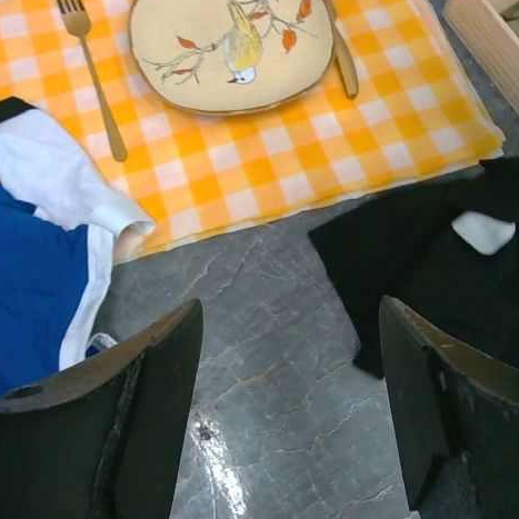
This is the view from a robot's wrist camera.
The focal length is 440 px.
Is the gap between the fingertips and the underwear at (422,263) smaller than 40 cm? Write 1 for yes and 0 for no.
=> 1
